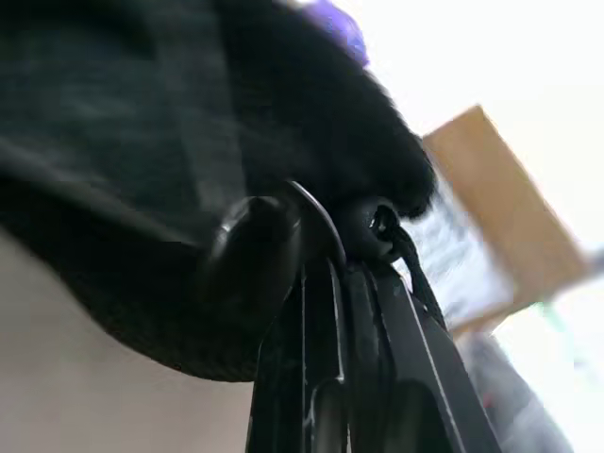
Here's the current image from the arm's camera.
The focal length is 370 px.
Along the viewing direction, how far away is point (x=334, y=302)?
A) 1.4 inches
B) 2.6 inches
B) 2.6 inches

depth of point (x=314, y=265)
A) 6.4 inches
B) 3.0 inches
B) 3.0 inches

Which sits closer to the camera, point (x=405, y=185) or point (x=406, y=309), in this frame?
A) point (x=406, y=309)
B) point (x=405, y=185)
A) point (x=406, y=309)

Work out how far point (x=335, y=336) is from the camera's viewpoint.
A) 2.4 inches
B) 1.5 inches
A) 2.4 inches

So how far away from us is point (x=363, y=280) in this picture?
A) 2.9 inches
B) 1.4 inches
A) 2.9 inches

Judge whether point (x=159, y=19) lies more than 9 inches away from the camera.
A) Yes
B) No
B) No

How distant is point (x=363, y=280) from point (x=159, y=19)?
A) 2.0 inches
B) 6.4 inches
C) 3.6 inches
C) 3.6 inches

